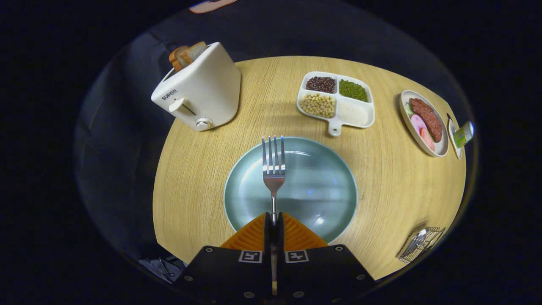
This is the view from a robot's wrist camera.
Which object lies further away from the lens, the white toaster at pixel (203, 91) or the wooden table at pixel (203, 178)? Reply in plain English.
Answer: It would be the wooden table.
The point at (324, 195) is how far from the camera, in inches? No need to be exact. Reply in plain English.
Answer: 8 inches, roughly.
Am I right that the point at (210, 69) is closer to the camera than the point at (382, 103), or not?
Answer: yes
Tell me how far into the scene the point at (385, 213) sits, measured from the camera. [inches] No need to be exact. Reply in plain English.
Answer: Roughly 7 inches.
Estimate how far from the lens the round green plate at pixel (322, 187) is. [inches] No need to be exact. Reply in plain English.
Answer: The depth is 8 inches.
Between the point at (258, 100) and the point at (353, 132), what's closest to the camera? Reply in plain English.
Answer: The point at (353, 132) is nearer the lens.
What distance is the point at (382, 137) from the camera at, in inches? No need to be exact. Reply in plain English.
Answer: That's 8 inches.
